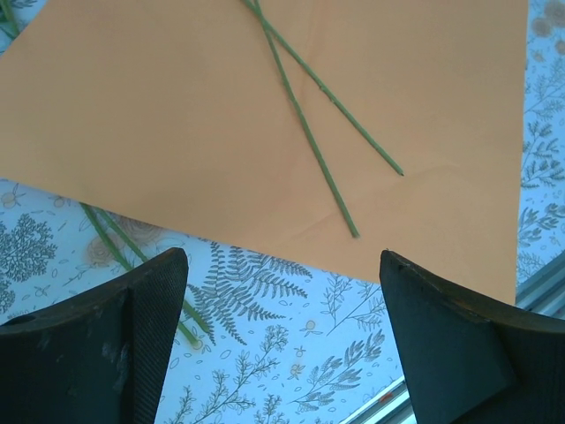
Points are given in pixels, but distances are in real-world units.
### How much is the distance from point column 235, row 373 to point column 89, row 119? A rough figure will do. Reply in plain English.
Around 28 centimeters, point to point.

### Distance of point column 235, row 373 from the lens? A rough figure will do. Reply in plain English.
Close to 31 centimeters.

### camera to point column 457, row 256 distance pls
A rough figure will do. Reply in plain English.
It's roughly 37 centimeters from the lens.

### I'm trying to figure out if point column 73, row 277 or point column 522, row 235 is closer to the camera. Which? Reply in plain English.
Going with point column 73, row 277.

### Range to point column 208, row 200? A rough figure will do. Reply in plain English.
34 centimeters or so.

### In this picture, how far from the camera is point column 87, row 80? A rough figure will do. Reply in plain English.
I'd estimate 35 centimeters.

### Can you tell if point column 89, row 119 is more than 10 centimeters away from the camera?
Yes

